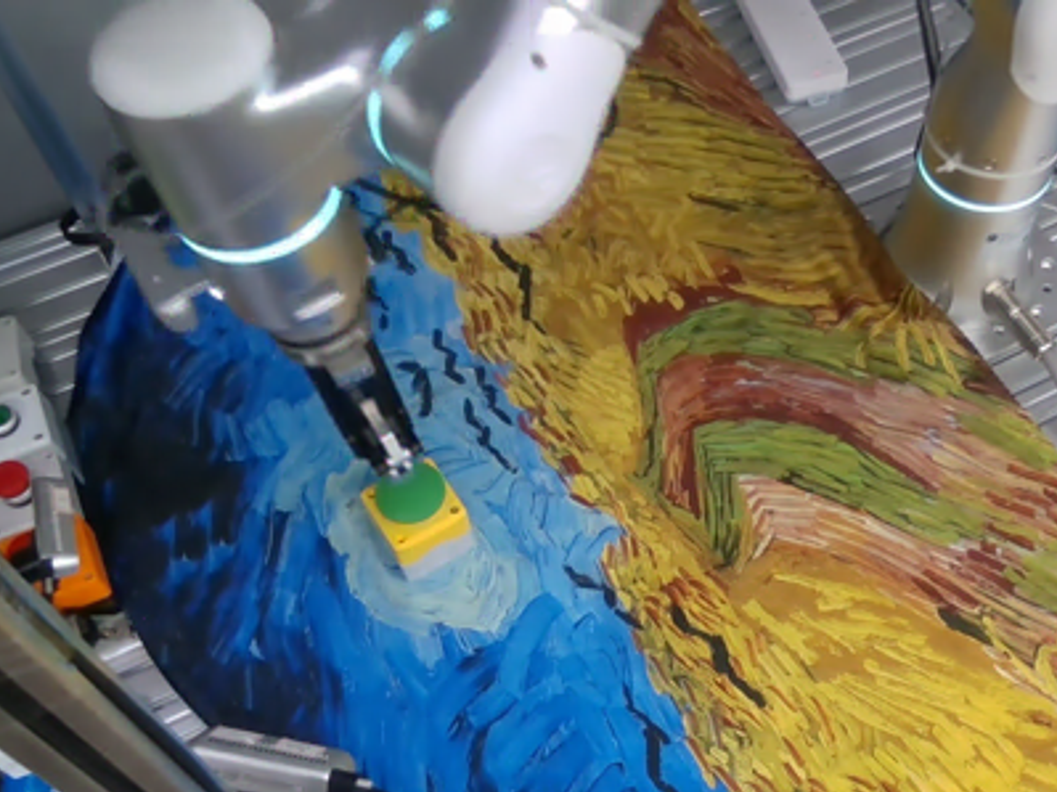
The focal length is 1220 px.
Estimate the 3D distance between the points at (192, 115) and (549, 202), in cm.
19.0
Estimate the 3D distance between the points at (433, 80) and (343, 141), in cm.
7.0
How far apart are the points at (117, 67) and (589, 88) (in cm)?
23.5
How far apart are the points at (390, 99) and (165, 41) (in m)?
0.116
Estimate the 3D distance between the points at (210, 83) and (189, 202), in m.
0.087
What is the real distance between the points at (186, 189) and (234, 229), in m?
0.036
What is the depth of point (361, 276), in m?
0.790
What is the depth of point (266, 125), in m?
0.654
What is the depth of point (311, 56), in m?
0.647
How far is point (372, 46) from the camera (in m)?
0.657
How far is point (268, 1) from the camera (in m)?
0.648
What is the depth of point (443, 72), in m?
0.647
